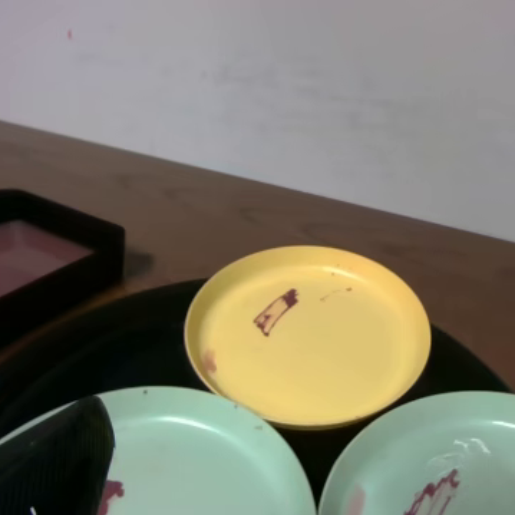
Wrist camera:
Input: Is the yellow plate at 307,333 right of the gripper or left of it? Tell me briefly.
Output: Left.
